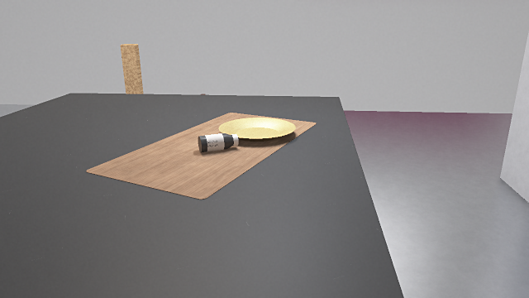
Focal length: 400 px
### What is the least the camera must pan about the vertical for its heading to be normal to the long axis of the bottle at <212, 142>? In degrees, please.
21°

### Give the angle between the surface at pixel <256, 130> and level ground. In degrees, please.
1°

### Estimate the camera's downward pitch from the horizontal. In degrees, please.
19°

